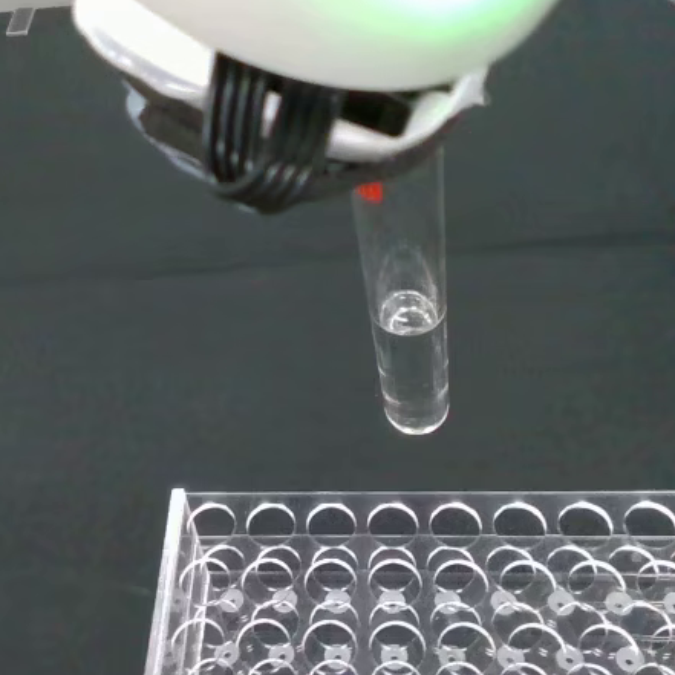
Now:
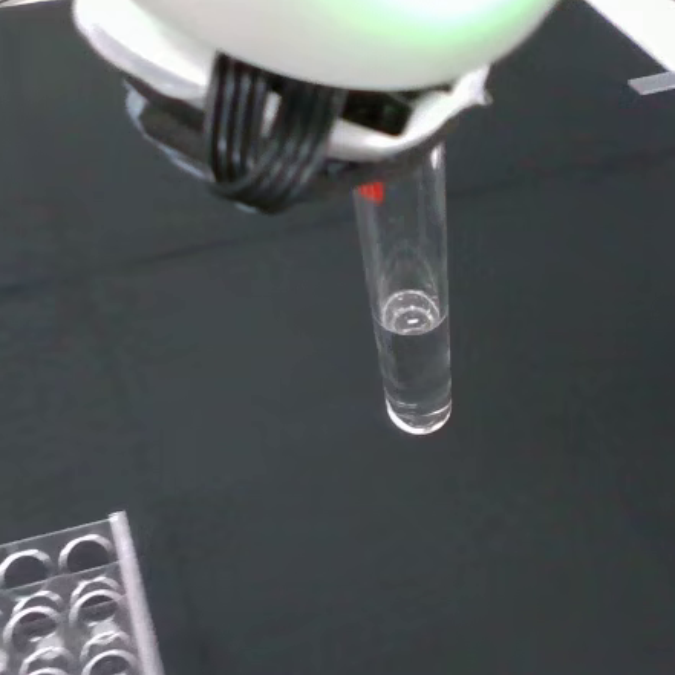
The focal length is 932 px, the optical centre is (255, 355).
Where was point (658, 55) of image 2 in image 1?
out of view
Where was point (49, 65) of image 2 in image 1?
[624, 17]
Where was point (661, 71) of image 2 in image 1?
out of view
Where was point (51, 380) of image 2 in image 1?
[652, 336]
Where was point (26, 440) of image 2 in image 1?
[631, 391]
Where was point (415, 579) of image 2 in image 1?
out of view
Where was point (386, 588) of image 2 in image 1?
out of view
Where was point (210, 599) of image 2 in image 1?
out of view
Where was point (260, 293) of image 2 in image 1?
out of view
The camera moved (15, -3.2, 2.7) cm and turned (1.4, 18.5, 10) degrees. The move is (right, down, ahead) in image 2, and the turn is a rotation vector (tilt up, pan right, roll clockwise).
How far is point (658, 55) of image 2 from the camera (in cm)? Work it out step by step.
Match in image 1: out of view, so can't triangulate
Depth: about 75.1 cm
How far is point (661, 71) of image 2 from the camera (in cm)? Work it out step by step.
Match in image 1: out of view, so can't triangulate
Depth: about 73.6 cm
